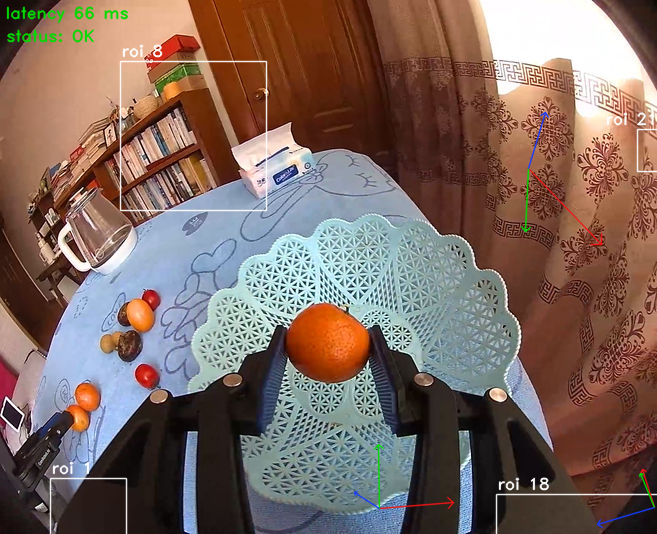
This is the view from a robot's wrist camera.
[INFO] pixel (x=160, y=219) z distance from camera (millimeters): 528
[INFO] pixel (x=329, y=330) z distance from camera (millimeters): 106
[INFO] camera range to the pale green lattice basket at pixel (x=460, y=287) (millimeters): 163
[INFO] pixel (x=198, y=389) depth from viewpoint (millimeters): 140
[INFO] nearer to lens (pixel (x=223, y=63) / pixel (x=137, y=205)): pixel (x=223, y=63)
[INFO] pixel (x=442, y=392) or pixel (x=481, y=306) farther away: pixel (x=481, y=306)
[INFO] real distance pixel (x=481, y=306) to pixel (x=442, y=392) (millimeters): 101
